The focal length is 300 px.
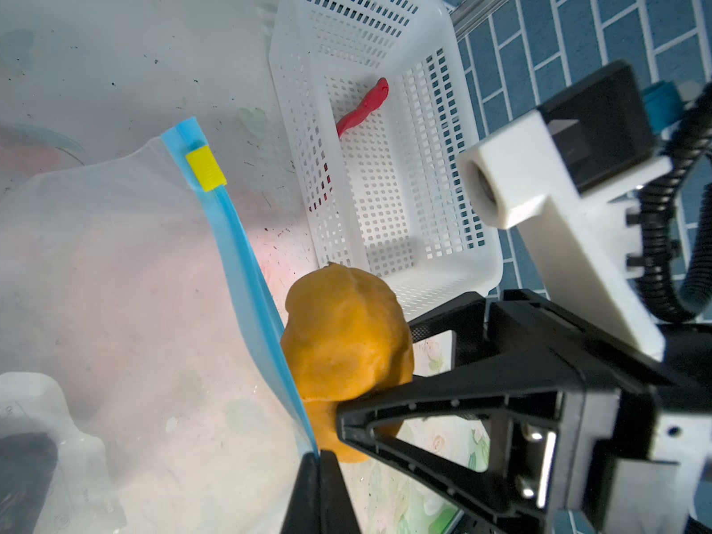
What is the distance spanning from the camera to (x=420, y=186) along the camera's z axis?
457 millimetres

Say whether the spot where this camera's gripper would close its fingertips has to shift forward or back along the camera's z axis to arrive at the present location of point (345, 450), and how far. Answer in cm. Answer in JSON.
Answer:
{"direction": "forward", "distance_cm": 3.3}

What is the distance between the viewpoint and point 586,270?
11.2 centimetres

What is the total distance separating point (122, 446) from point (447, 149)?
0.47 meters

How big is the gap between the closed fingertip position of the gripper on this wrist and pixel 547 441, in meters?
0.07

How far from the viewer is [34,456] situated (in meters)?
0.16

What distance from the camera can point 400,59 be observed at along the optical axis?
1.476 feet

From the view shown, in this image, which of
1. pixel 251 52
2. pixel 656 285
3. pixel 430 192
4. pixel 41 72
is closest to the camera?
pixel 656 285

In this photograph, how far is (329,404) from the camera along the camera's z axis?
118 millimetres

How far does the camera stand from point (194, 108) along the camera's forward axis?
0.920 ft

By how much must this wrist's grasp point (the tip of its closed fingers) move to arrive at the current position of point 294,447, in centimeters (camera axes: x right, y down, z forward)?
(-5.2, 11.7, 20.4)

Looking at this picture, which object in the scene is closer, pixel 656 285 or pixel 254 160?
pixel 656 285

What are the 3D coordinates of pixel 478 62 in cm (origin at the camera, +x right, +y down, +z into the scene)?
(21.5, -34.3, 61.0)

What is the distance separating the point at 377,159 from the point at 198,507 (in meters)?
0.43

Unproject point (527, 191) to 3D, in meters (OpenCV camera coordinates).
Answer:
(0.052, -0.021, 0.103)

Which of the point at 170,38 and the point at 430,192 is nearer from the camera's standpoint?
the point at 170,38

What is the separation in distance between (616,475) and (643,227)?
0.269ft

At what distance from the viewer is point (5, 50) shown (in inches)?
7.58

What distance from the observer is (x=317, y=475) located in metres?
0.07

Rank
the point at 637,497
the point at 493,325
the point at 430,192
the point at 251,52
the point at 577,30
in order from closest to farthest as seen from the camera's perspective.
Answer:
the point at 637,497, the point at 493,325, the point at 251,52, the point at 430,192, the point at 577,30

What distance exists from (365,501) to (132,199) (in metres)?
0.39

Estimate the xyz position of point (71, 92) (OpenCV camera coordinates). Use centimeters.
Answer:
(-22.1, -12.6, 21.5)

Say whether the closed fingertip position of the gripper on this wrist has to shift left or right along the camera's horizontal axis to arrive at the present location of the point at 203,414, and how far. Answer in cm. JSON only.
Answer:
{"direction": "left", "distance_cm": 12.1}

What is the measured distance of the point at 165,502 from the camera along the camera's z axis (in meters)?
0.21

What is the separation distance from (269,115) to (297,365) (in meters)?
0.31

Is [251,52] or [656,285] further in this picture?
[251,52]

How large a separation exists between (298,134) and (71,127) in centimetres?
19.2
